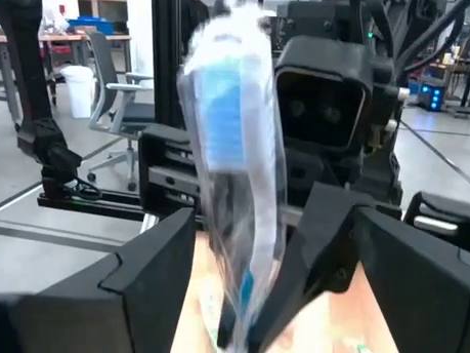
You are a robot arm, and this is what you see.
Query: please estimate depth for the crinkled plastic bag seen at [227, 96]
Use centimetres.
Result: Approx. 9.6 cm
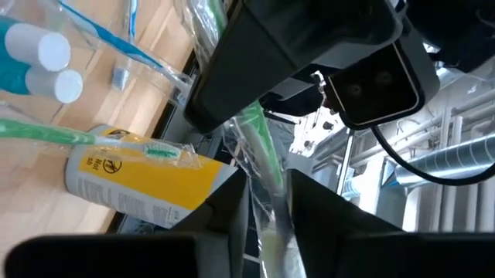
Query: please estimate depth for the green toothbrush seen at [14, 128]
Use centimetres.
Result: Approx. 15.9 cm
